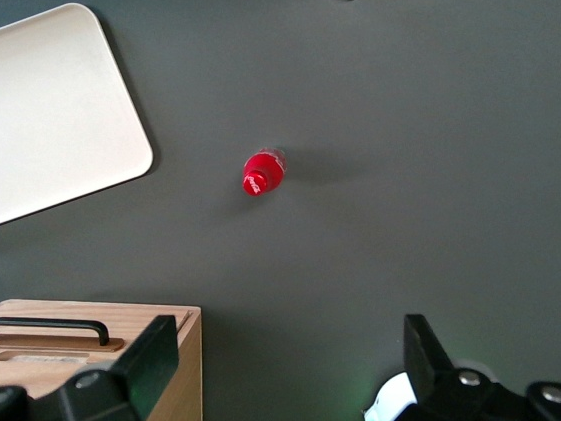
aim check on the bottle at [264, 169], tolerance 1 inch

No.

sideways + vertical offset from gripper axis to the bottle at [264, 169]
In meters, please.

Left 0.049 meters / up 0.036 meters.

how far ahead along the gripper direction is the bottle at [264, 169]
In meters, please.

Roughly 0.330 meters.

